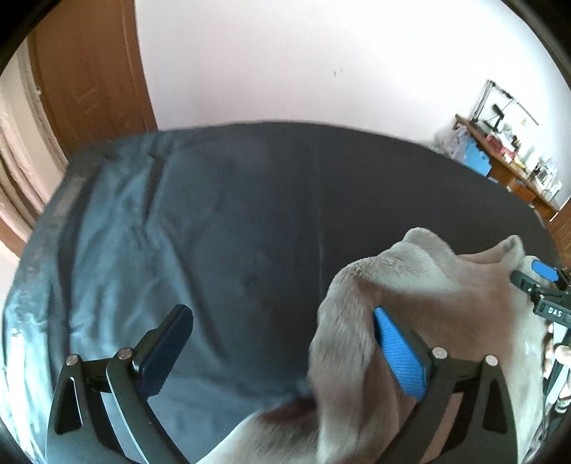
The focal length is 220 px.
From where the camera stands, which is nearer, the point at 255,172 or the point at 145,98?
the point at 255,172

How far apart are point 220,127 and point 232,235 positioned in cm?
23.2

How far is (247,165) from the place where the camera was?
296mm

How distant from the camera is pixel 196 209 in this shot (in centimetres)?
25.3

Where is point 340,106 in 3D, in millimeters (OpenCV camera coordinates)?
(385, -881, 1209)

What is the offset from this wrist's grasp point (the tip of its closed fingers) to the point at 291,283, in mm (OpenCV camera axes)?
(11, 4, 80)

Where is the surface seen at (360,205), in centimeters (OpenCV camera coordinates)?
(10.2, -4.8, 26.9)

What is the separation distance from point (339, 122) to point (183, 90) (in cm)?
106.8

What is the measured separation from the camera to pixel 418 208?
0.277 meters

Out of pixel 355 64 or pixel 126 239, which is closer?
pixel 126 239

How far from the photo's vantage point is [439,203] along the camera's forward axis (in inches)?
11.40

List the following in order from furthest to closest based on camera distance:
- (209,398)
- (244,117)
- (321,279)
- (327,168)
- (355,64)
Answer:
(244,117)
(355,64)
(327,168)
(321,279)
(209,398)

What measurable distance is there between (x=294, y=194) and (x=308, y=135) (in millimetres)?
146

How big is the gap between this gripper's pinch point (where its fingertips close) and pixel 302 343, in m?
0.075

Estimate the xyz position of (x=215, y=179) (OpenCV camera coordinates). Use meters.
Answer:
(-0.086, -0.085, 0.280)

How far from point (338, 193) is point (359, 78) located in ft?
4.149

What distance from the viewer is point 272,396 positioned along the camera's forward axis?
15.5cm

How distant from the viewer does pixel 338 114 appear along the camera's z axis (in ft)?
4.128

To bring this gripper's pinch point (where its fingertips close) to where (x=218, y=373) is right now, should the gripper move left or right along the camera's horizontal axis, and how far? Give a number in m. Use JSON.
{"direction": "left", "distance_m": 0.053}

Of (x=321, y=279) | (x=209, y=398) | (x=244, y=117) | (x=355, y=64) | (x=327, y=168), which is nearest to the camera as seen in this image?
(x=209, y=398)

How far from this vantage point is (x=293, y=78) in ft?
3.525

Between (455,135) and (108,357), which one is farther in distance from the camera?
(455,135)

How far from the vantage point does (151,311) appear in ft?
0.612

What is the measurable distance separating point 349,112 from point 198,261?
1.452 m

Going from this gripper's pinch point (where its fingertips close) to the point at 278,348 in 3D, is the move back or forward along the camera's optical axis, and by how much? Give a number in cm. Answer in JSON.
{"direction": "forward", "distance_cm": 4.8}

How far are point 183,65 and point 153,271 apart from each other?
4.705 feet

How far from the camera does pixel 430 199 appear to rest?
0.292 metres
